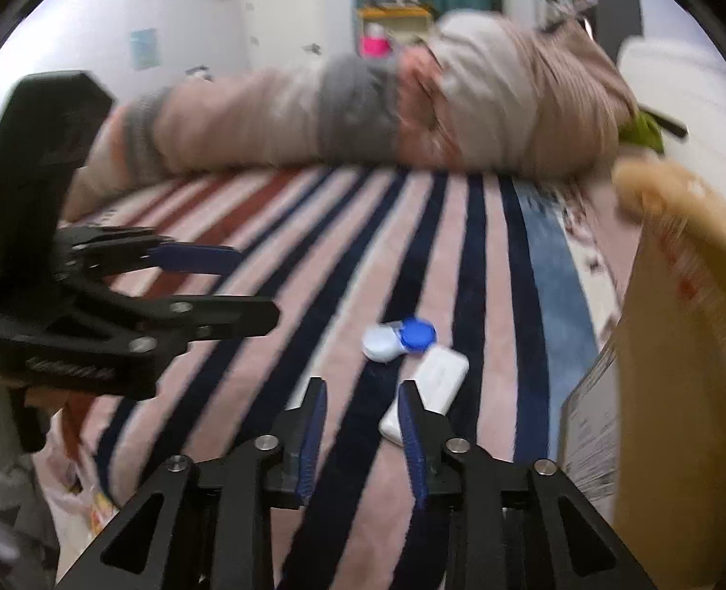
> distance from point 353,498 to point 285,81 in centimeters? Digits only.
63.5
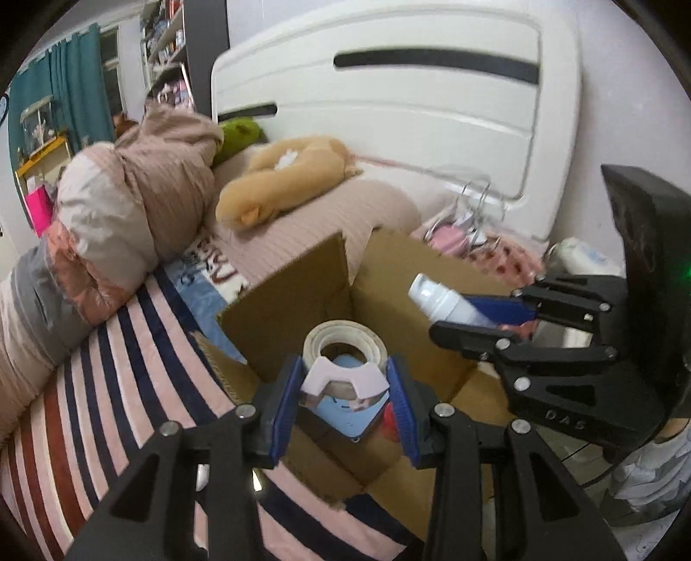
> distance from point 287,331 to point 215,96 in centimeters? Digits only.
136.9
